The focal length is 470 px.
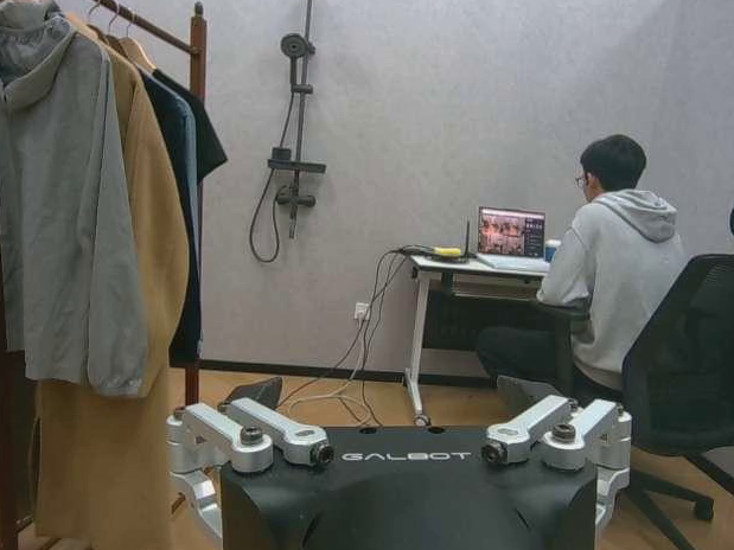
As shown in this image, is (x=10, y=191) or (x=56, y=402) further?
(x=56, y=402)

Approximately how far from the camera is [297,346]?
7.953ft

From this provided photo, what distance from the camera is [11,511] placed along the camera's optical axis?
91.3 cm

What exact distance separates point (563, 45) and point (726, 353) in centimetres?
159.7

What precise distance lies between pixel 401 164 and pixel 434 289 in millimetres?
637

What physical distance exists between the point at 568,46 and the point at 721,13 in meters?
0.58

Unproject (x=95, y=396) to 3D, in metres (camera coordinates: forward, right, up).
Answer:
(0.923, -0.539, -0.241)

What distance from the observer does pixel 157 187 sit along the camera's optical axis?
2.892ft

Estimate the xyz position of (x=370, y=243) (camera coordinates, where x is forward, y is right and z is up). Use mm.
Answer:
(2351, 18, 156)

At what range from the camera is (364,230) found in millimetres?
2337

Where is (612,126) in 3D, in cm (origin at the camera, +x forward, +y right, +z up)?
(227.6, 119.5, 72.5)

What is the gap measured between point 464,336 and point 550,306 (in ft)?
2.53

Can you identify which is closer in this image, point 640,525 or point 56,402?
point 56,402

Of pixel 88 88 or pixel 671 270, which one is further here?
pixel 671 270

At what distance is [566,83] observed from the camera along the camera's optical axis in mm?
2255

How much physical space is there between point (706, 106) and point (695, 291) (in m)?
1.32

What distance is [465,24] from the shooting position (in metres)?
2.19

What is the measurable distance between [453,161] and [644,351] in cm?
133.6

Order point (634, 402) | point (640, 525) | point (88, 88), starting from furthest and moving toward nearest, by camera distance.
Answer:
1. point (640, 525)
2. point (634, 402)
3. point (88, 88)

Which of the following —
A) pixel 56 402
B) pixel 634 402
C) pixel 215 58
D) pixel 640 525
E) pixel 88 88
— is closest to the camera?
pixel 88 88

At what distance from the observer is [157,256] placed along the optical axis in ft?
2.94

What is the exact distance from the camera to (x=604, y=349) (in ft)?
4.62

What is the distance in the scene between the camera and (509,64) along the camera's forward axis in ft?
7.31
